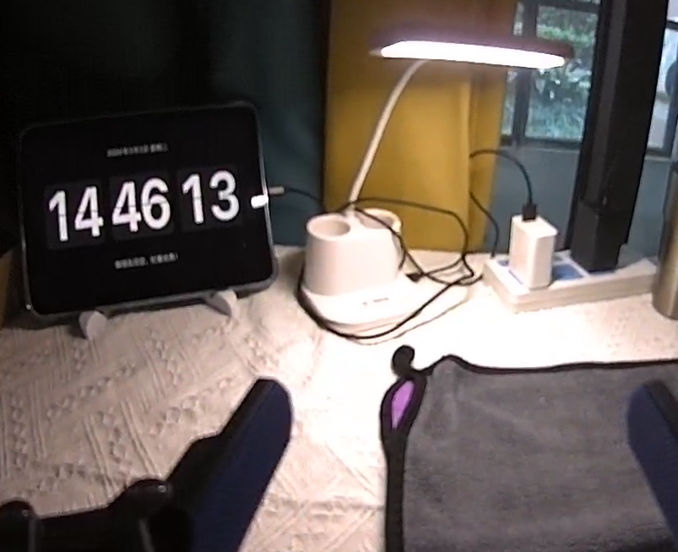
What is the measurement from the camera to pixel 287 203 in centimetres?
54.5

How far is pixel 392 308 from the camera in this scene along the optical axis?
0.471 metres

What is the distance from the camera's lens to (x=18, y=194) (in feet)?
1.394

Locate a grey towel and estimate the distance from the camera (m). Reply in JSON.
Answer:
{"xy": [544, 451], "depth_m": 0.307}

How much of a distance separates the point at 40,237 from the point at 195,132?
18.3cm

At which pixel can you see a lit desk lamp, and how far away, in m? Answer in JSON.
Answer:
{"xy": [375, 282], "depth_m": 0.488}

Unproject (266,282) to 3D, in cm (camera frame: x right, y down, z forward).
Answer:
(-7.1, 0.7, 50.0)

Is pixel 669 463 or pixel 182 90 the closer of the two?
pixel 669 463

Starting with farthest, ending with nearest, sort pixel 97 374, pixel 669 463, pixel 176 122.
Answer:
pixel 176 122 → pixel 97 374 → pixel 669 463

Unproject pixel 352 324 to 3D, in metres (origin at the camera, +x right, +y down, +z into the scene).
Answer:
(0.011, 0.042, 0.452)

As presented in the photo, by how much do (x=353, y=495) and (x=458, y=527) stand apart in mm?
70

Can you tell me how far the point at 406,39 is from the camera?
0.875ft

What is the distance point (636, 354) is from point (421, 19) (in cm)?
36.0

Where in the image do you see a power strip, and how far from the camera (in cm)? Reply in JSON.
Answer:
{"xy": [569, 278], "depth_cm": 48.0}

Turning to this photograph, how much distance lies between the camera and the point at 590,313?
46.9 cm

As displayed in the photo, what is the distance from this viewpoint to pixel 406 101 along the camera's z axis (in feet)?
1.461

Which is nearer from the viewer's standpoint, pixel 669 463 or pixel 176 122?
pixel 669 463

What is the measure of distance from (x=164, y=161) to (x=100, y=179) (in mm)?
66

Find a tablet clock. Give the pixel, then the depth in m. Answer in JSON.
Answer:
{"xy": [147, 210], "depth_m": 0.466}

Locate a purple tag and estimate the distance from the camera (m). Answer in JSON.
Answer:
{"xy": [402, 405], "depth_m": 0.365}

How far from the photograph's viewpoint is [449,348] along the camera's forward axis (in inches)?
16.85

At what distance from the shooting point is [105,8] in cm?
43.3
